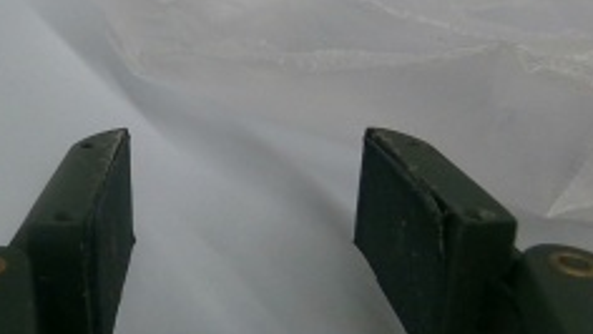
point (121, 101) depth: 14.8 centimeters
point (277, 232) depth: 12.9 centimeters
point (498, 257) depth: 7.4 centimeters
